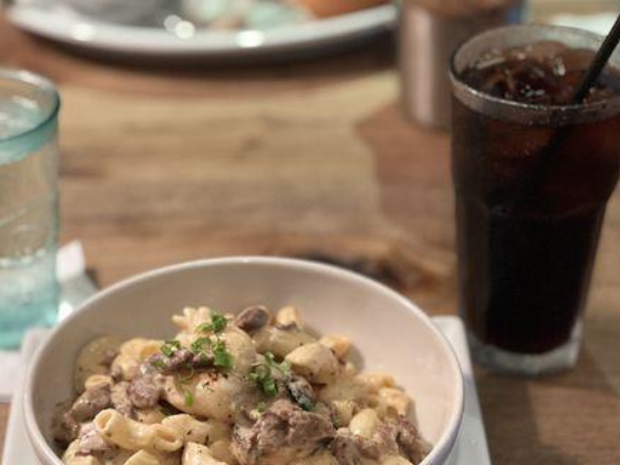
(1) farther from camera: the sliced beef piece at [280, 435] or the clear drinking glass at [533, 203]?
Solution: I'd go with the clear drinking glass.
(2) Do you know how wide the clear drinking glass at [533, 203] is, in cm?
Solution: My estimate is 7.0 cm.
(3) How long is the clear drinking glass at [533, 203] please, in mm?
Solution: 163 mm end to end.
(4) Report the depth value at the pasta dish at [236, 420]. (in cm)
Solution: About 64.9 cm from the camera.
